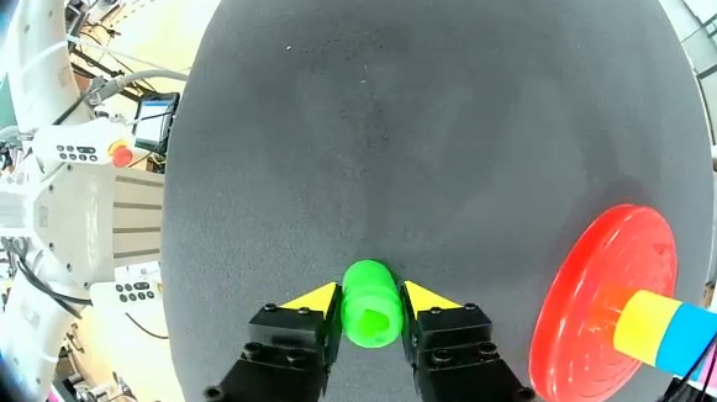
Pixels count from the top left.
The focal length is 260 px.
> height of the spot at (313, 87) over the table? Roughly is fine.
0 cm
